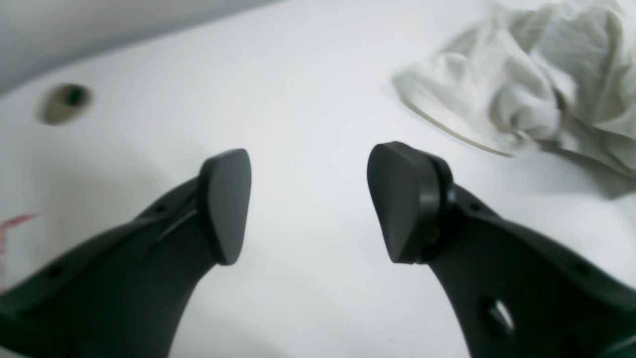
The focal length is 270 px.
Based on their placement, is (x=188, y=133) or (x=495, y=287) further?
(x=188, y=133)

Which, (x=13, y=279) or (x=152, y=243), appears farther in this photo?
(x=13, y=279)

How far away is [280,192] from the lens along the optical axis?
0.290 m

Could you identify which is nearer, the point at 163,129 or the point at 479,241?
the point at 479,241

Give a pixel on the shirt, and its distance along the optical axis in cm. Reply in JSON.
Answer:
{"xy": [536, 84], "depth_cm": 27.5}

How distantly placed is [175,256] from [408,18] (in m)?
0.426

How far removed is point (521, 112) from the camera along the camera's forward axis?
11.08 inches

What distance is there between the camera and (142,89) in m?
0.364

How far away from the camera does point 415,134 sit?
30.3cm

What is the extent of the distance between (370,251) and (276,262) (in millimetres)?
92

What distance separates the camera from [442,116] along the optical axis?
1.012ft

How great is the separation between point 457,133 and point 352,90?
0.133 meters

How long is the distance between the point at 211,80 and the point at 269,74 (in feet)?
0.262

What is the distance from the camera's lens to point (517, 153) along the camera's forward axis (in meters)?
0.285

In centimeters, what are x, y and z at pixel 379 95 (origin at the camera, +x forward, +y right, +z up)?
(33.0, 6.9, 10.6)

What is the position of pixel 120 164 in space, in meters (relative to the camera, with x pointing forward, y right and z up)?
(0.319, -0.241, 0.020)

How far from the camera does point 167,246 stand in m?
0.071

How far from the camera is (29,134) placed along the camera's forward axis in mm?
344
